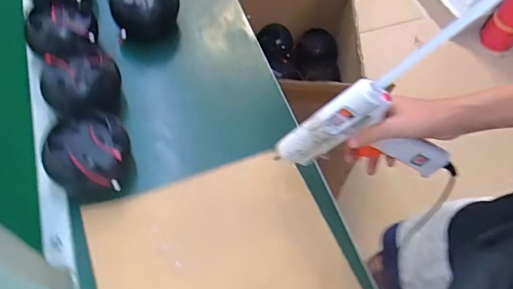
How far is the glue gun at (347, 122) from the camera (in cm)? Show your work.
Edge pixels: (275, 145), (450, 159)
Real size ≈ 22.6 cm
Size in the image = √((450 − 275)² + (159 − 145)²) = 176 px
Focal length ≈ 420 px
Distance = focal length × real size ÷ size in the image = 420 × 22.6 ÷ 176 = 53.9 cm
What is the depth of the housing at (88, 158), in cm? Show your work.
Edge pixels: (41, 159), (134, 159)
Real size ≈ 13.9 cm
Size in the image = 134 − 41 = 93 px
Distance = focal length × real size ÷ size in the image = 420 × 13.9 ÷ 93 = 62.8 cm
